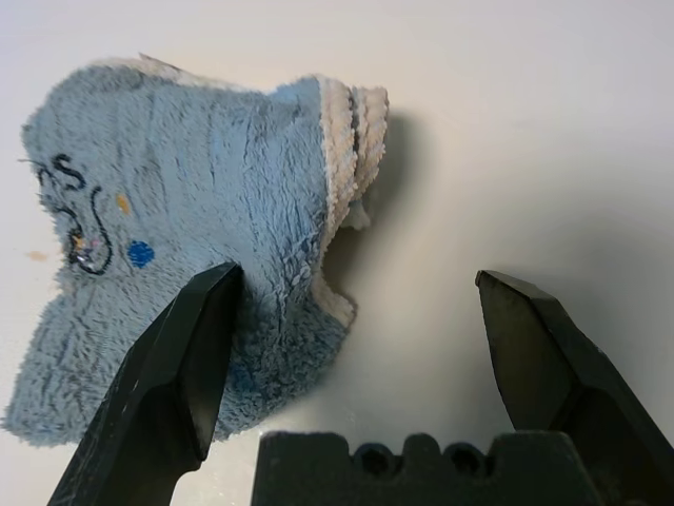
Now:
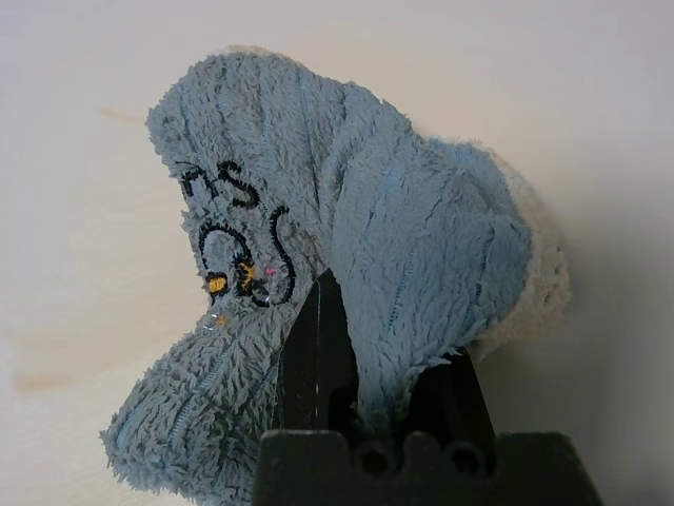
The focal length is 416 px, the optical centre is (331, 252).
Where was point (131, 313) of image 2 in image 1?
out of view
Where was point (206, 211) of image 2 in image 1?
moved
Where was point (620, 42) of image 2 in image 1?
[228, 53]
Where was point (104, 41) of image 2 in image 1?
out of view
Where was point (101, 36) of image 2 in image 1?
out of view
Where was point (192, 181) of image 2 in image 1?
moved
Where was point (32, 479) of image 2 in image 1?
out of view
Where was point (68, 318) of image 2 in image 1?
out of view
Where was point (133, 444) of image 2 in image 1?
moved
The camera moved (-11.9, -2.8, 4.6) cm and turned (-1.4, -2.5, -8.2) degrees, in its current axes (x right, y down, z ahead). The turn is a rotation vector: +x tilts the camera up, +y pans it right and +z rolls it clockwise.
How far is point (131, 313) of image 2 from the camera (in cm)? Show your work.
Match in image 1: out of view, so can't triangulate
Depth ≈ 14.6 cm
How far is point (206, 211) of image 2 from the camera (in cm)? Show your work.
Match in image 1: it moved, so can't triangulate
Depth ≈ 12.2 cm
